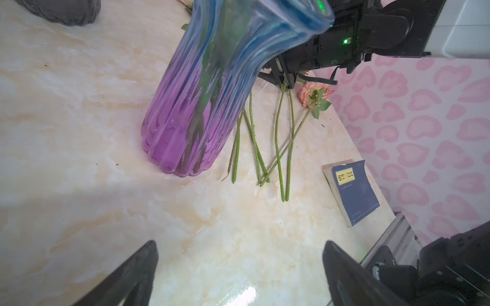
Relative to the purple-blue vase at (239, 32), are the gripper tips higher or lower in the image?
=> lower
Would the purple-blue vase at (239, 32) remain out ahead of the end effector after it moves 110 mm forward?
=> no
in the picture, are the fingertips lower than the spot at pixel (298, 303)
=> no
